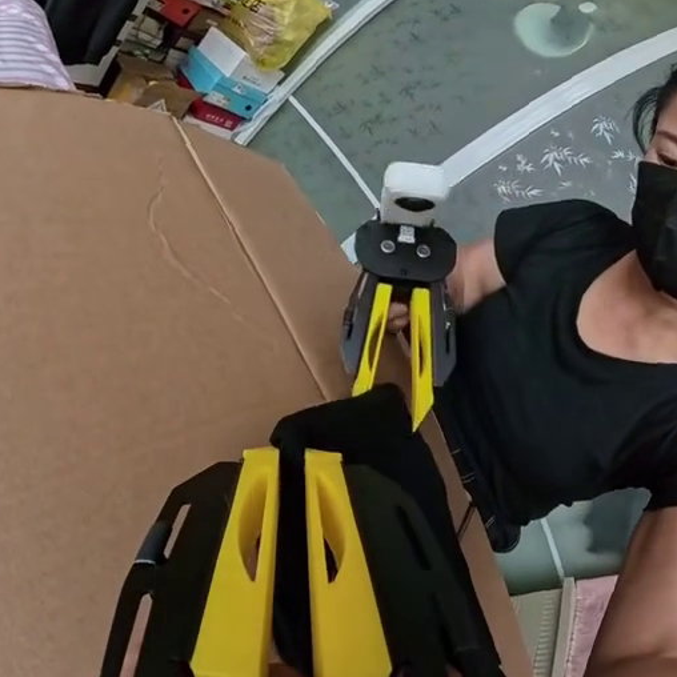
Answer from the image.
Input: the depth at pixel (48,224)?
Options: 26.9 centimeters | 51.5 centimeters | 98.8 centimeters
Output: 26.9 centimeters
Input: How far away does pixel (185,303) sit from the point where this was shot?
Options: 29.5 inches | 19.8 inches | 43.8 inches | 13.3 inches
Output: 13.3 inches
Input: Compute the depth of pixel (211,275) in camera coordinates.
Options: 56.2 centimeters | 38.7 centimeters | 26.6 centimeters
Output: 38.7 centimeters
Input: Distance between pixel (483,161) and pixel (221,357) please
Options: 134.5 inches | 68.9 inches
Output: 68.9 inches
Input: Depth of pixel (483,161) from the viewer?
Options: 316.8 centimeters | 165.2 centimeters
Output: 165.2 centimeters
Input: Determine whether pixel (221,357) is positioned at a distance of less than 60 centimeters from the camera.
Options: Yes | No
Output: Yes
